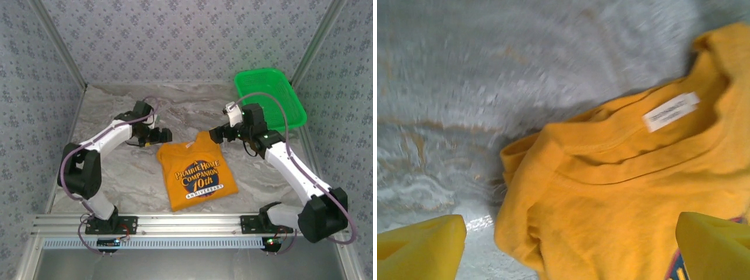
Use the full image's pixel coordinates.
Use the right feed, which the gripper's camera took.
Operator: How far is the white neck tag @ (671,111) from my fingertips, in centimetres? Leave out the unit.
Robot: 14.3
